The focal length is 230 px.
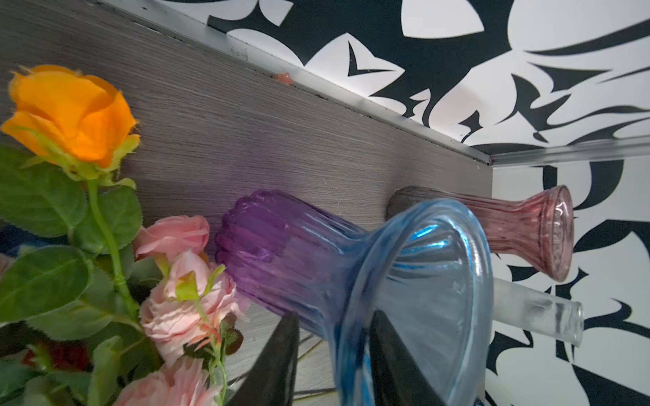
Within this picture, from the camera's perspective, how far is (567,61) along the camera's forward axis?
0.273 m

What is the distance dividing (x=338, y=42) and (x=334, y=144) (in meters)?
0.120

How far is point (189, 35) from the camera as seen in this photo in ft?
0.763

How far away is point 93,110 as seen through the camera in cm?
15.5

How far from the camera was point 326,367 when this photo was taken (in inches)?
13.37

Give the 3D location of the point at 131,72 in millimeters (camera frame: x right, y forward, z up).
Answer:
(-172, 208, 110)

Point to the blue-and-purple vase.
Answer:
(278, 253)

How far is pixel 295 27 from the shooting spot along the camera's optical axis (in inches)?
10.15

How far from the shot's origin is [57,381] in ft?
0.462

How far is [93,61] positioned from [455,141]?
2.045 ft

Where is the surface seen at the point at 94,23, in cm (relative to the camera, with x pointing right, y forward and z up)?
(-19.2, 19.4, 14.0)

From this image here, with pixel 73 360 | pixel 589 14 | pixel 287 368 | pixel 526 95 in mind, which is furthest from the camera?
pixel 526 95

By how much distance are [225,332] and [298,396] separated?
0.643ft

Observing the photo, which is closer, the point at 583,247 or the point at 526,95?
the point at 526,95

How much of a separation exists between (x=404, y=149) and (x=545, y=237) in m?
0.245

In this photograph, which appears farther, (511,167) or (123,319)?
(511,167)

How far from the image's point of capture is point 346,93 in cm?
35.4

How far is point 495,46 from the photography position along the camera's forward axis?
258mm
